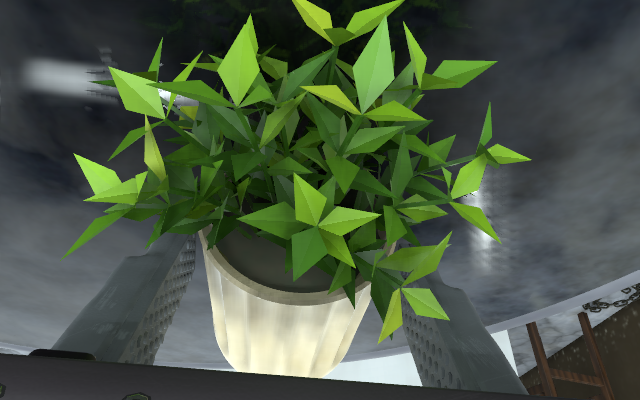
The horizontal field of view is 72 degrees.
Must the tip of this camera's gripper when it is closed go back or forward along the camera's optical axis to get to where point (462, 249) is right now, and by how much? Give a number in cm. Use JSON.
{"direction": "forward", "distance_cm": 3.1}

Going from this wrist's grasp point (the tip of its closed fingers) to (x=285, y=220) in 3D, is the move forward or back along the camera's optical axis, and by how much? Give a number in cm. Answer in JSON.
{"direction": "back", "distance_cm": 6.4}

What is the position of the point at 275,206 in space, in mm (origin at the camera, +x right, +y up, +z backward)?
(-10, -1, -97)

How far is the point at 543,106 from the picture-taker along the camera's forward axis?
13.2cm

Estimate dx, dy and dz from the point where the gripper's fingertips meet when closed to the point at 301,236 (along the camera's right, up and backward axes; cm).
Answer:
(0.5, 1.3, 7.0)

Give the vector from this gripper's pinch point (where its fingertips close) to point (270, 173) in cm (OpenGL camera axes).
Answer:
(-0.3, 2.7, 6.3)

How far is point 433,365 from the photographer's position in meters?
0.113

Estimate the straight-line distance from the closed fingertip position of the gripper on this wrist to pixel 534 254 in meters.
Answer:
0.109

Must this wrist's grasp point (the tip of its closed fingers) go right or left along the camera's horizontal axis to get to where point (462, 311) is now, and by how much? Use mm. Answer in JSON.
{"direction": "right", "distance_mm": 48}

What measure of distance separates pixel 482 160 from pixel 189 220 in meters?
0.074

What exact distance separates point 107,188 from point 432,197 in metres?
0.082

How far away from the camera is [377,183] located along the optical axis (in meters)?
0.102

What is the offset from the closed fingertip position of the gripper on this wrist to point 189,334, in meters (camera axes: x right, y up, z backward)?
(-0.075, -0.065, -0.117)

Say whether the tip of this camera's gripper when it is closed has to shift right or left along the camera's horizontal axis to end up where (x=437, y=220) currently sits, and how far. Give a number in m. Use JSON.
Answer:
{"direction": "right", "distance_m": 0.056}

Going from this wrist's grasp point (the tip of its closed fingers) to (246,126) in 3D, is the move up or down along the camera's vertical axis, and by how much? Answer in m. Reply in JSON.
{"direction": "up", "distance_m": 0.036}

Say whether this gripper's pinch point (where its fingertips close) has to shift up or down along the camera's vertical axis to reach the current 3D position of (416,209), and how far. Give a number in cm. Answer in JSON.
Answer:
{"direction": "up", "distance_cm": 1.8}

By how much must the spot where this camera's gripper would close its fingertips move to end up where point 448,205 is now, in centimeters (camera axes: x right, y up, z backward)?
(5.9, 1.9, -0.8)

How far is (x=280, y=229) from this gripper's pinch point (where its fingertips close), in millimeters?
67

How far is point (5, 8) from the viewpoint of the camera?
0.375ft

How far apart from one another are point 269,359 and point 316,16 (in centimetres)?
11.1
